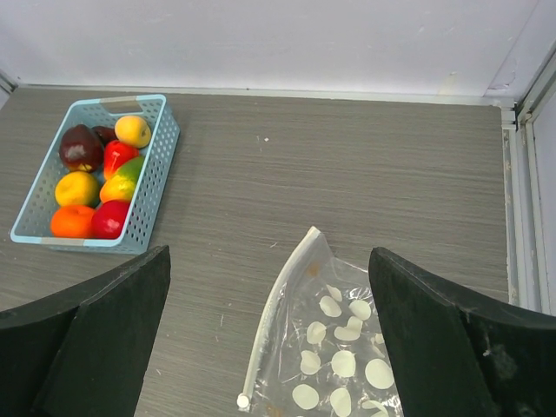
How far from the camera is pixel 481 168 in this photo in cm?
53.3

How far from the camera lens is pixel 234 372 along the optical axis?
46.9cm

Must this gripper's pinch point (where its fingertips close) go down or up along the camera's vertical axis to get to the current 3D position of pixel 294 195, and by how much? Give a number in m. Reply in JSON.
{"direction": "up", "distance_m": 0.047}

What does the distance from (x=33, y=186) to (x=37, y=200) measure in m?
0.025

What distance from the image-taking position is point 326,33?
57.0 centimetres

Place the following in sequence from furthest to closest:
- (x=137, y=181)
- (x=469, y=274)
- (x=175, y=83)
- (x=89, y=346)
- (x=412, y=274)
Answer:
(x=175, y=83) → (x=137, y=181) → (x=469, y=274) → (x=412, y=274) → (x=89, y=346)

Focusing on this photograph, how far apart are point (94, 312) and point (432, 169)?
0.559 metres

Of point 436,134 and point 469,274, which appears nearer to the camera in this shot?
point 469,274

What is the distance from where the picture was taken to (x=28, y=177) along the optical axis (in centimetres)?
71.8

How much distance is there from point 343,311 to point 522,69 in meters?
0.492

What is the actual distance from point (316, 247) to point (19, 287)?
532mm

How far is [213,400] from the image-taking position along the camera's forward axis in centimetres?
45.7

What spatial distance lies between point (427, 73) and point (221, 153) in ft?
1.293

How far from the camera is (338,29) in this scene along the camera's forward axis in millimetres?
558

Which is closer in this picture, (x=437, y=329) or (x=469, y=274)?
(x=437, y=329)

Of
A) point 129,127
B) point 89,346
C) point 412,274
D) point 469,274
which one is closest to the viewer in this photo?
point 89,346

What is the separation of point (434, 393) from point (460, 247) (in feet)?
1.495

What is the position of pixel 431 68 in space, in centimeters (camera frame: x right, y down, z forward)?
(27.2, -24.9, 58.3)

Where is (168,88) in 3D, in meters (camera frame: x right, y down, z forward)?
(-0.237, -0.280, 0.764)

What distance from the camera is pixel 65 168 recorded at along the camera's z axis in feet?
2.118

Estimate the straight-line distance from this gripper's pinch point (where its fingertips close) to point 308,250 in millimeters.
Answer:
311

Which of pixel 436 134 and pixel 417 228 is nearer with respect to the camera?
pixel 417 228

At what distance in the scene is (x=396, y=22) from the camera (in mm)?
527

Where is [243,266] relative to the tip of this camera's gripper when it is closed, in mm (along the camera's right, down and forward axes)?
(-44, 67, 386)

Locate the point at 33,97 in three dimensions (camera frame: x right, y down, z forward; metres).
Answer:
(-0.599, -0.286, 0.842)

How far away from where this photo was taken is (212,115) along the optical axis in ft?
2.277

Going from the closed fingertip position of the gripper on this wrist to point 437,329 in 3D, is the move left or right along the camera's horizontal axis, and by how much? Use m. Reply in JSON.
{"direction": "right", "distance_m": 0.045}
